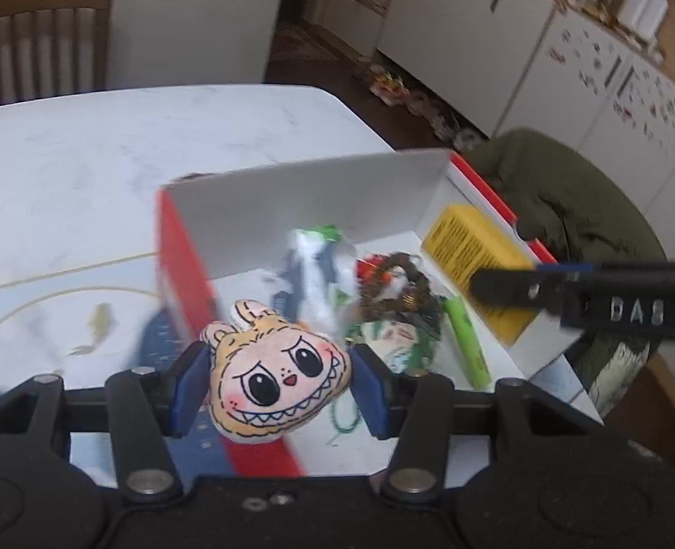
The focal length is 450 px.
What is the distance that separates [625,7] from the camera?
145.7 centimetres

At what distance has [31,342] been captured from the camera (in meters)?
0.273

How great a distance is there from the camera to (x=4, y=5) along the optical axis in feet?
2.141

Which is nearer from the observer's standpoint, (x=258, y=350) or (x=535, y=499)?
(x=535, y=499)

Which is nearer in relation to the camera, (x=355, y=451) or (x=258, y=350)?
(x=258, y=350)

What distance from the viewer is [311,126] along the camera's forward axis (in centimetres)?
56.8

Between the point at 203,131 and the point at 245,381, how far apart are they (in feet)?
1.420

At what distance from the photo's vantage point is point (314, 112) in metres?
0.599

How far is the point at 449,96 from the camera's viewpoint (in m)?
2.188

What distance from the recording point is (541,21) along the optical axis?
5.290 ft

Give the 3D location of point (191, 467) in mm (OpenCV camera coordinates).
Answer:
(-92, 127, 262)

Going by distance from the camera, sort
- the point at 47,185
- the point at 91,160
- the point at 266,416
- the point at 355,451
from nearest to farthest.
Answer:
the point at 266,416, the point at 355,451, the point at 47,185, the point at 91,160

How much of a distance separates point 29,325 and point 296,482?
0.314 metres

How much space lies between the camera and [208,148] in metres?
0.477

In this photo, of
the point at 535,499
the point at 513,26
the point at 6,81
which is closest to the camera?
the point at 535,499

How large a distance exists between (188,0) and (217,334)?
4.041 ft

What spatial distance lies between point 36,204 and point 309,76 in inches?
89.63

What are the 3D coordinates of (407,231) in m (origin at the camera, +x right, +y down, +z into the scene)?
(0.075, -0.045, 0.475)

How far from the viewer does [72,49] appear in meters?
0.851

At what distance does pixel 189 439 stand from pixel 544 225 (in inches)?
27.99

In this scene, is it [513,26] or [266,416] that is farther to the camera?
[513,26]

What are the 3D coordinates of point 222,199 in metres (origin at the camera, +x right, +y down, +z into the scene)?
(-0.080, -0.053, 0.302)

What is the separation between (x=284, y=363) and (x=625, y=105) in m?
1.908
